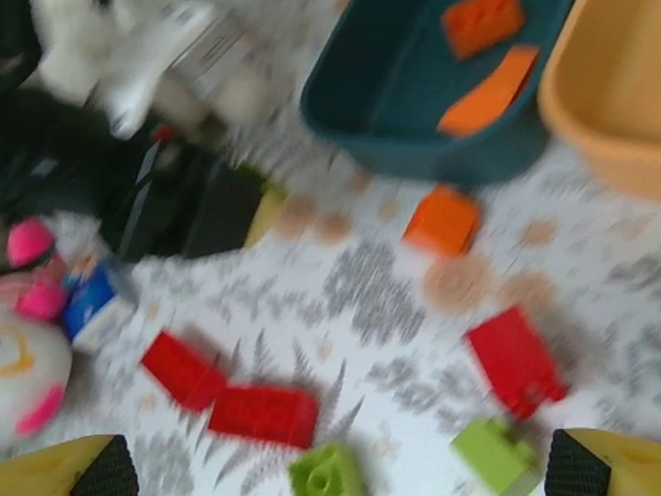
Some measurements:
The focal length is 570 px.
Prompt: I'm curious how wide the green brick at (503, 460) is.
Response: 24 mm

Prompt: What's the span of the green brick at (503, 460) along its longest direction?
Response: 40 mm

